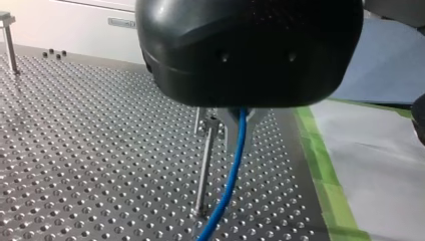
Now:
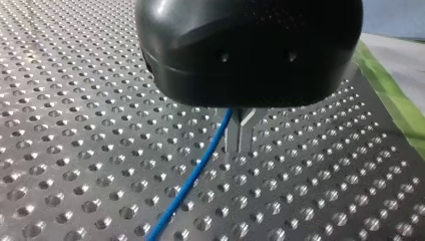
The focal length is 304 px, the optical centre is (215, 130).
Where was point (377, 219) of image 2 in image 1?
out of view
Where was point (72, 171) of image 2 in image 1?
out of view
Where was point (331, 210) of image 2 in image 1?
out of view
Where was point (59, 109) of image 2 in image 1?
[52, 233]
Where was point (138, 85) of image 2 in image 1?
[115, 196]
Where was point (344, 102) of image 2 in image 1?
[284, 196]
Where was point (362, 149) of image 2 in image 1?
out of view
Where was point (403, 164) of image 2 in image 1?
out of view
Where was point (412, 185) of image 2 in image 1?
out of view
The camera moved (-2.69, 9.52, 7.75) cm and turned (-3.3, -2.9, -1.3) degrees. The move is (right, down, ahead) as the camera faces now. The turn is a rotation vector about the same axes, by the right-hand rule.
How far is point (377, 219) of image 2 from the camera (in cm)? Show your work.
Match in image 1: out of view, so can't triangulate
Depth by eye ≈ 18.7 cm
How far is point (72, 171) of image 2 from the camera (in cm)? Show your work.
Match in image 1: out of view, so can't triangulate
Depth by eye ≈ 18.2 cm
